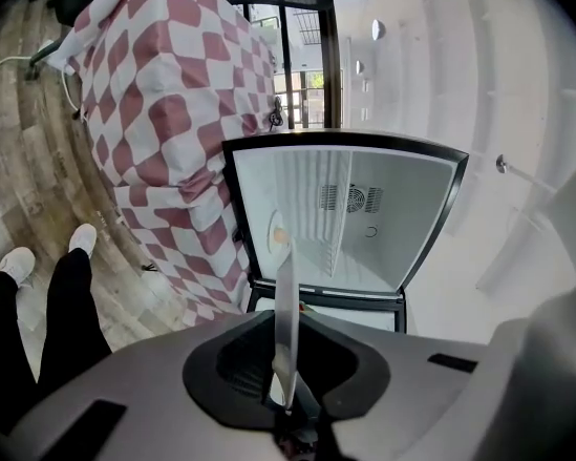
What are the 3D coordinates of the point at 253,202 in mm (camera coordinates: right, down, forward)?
(-80, -66, 358)

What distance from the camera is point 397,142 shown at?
0.202 m

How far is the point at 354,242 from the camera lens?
0.560 meters

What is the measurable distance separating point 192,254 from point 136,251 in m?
0.690

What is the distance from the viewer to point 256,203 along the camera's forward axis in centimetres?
37.3

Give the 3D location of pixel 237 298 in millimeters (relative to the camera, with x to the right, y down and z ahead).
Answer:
(-143, 194, 414)

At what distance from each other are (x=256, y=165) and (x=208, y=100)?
16.7 cm

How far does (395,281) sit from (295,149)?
0.430m

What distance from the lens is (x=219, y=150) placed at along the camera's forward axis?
0.287 metres

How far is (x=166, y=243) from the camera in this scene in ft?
1.084

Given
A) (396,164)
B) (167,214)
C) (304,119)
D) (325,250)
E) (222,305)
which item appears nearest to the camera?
(167,214)

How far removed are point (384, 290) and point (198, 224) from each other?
0.494 m

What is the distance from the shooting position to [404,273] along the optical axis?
0.353m

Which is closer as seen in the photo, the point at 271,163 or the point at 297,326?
the point at 297,326

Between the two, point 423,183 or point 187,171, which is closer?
point 187,171

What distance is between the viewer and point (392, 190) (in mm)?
416

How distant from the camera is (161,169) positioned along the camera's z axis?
0.686ft

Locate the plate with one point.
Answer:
(284, 305)
